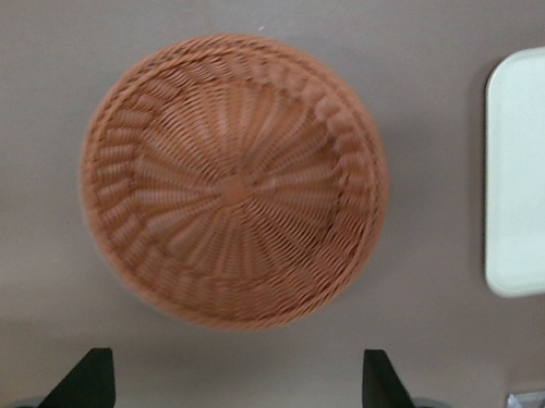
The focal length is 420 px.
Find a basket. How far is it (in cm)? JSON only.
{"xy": [234, 165], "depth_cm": 43.5}
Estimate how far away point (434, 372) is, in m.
0.54
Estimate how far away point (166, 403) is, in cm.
55.7
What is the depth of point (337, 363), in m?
0.53
